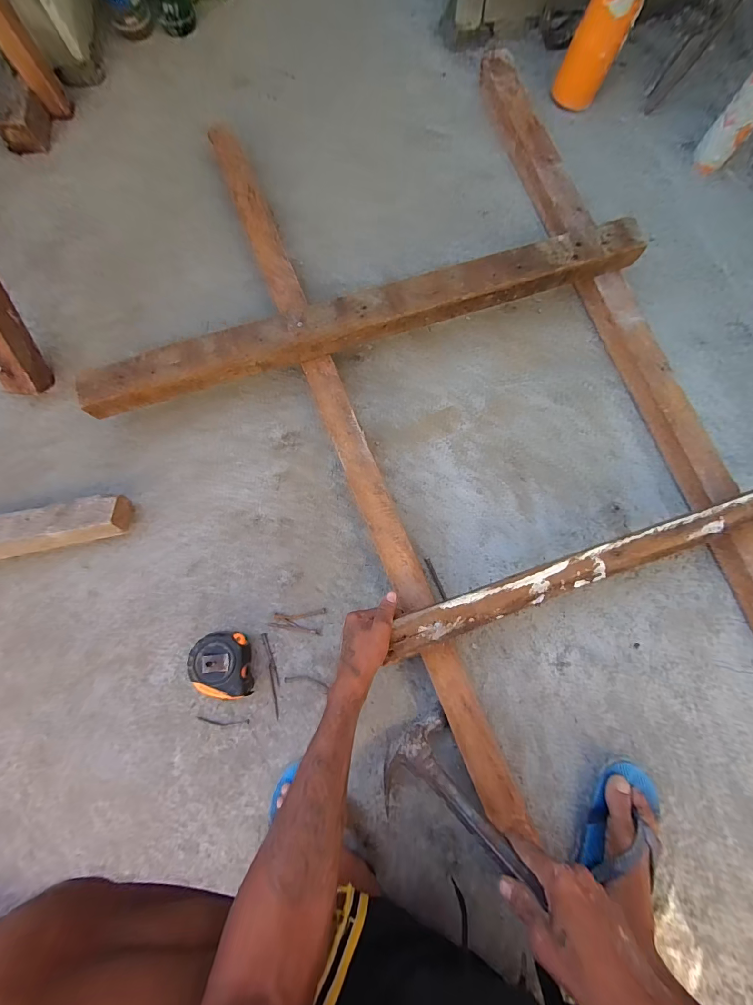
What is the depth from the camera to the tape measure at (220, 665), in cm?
51.3
